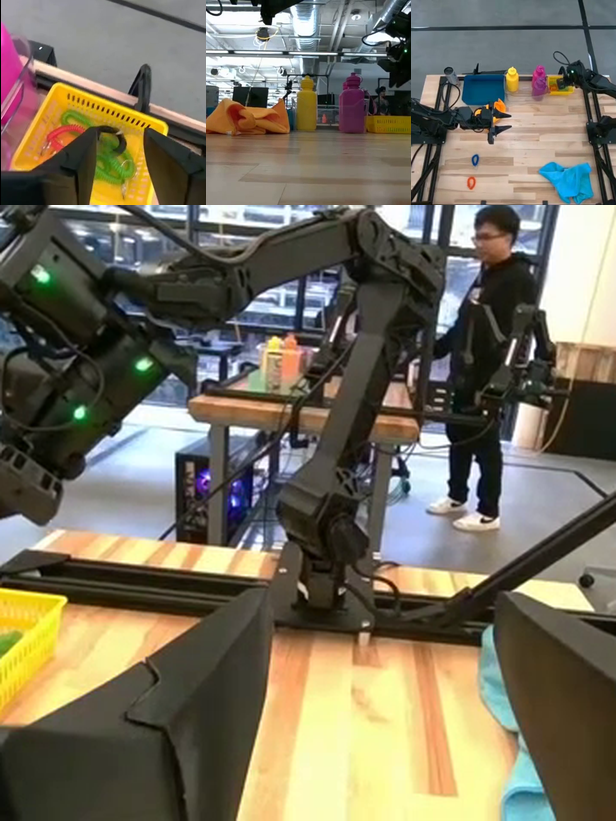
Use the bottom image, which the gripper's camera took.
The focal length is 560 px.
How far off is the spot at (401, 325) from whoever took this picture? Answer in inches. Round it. 22 inches
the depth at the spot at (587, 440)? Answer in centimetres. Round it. 433 centimetres
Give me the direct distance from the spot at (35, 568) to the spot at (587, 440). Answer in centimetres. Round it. 451 centimetres
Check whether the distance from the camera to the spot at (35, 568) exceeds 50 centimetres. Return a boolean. True
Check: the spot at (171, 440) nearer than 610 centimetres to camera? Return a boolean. True
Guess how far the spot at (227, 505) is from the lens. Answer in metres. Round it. 2.05 metres
